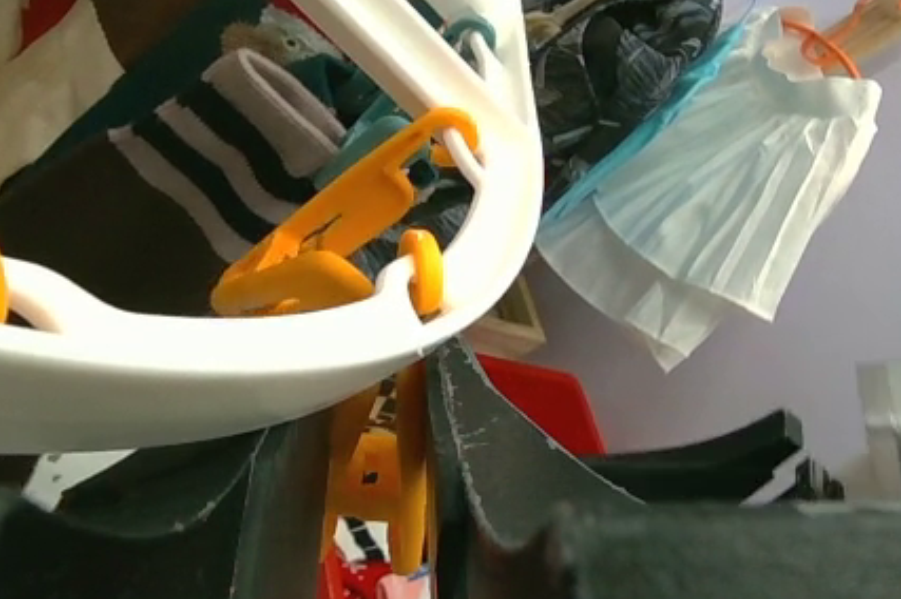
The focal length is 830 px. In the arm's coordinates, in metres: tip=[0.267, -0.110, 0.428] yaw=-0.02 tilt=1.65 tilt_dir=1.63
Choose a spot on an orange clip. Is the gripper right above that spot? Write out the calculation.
Orange clip: pixel (372, 473)
Spot straight below the gripper: (377, 334)
Error right in the image ≈ -0.002 m
Error up in the image ≈ -0.029 m
Image right, in the arm's axes = (cos(yaw), sin(yaw)) = (cos(-0.02), sin(-0.02)) = (1.000, -0.020)
Image up, in the arm's axes = (-sin(yaw), cos(yaw)) = (0.020, 1.000)
Move = error right × image right + error up × image up = -0.002 × (1.000, -0.020) + (-0.029) × (0.020, 1.000) = (-0.003, -0.029) m
Target = tip + move = (0.267, -0.110) + (-0.003, -0.029) = (0.264, -0.139) m
Length of the move = √((-0.003)² + (-0.029)²) = 0.029 m
Lined up (within 0.02 m)? 0.029 ≥ 0.02, so no
